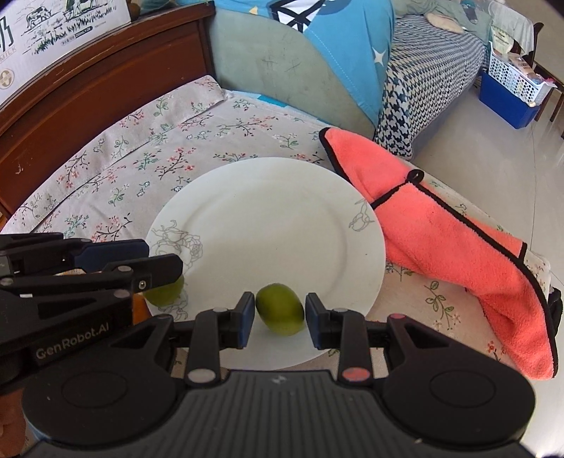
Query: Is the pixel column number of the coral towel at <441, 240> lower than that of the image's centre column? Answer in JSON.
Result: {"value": "no"}
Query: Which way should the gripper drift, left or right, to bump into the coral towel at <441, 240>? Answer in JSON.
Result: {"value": "right"}
